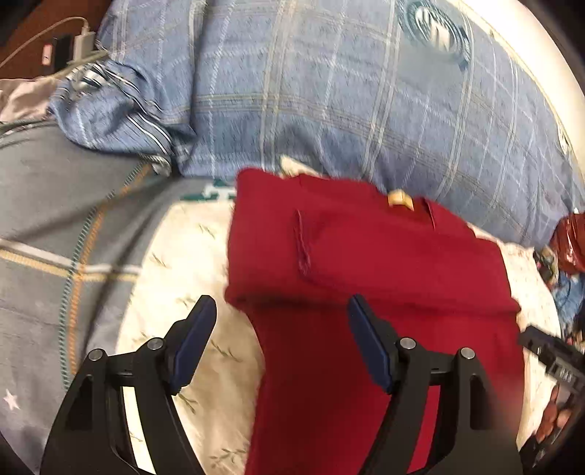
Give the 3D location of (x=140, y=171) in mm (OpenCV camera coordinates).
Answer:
(-168, -79, 221)

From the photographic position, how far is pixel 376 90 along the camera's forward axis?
23.4cm

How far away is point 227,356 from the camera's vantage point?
13.5 cm

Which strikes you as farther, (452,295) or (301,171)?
(301,171)

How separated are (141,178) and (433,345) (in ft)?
1.137

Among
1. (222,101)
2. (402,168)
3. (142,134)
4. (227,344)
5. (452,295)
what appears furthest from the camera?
(402,168)

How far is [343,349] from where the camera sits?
0.138m

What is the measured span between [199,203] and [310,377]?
0.704ft

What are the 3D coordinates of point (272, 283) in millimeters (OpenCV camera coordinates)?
(-6, 31, 152)

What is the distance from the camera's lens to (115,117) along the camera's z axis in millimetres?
177

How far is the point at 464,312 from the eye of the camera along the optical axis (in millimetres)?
169

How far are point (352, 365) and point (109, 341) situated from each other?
188mm

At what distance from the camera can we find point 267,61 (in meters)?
0.219

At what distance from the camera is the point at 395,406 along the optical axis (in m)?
0.044

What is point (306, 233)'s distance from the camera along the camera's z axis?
0.600ft

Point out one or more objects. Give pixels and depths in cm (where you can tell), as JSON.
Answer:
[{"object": "bulky blue plaid duvet", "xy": [329, 91], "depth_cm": 23.9}, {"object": "dark red garment", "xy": [366, 256], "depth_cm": 18.2}, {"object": "grey blanket", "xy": [37, 238]}]

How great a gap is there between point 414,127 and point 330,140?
132mm
